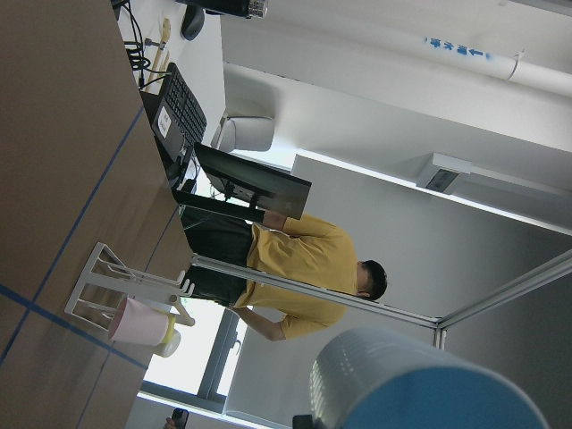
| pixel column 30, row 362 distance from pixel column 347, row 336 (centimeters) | 64 |
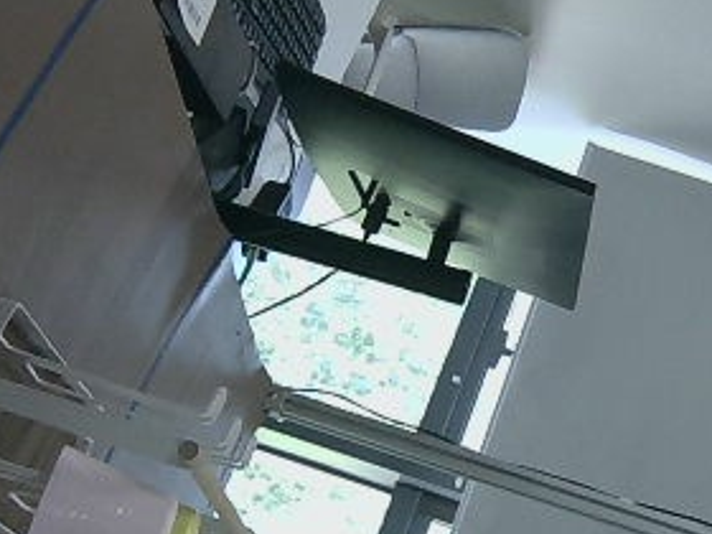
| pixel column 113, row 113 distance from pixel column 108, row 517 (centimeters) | 31 |
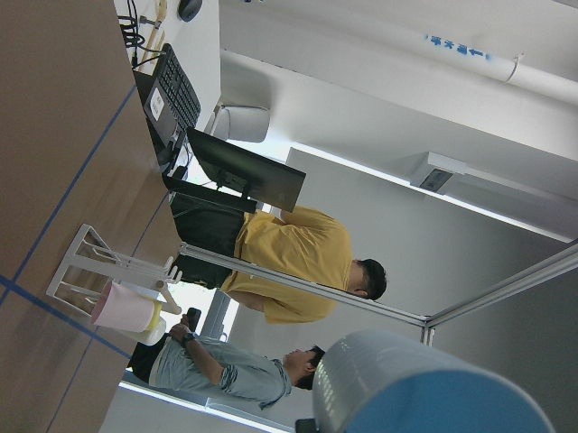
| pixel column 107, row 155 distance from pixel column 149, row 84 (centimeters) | 26 |
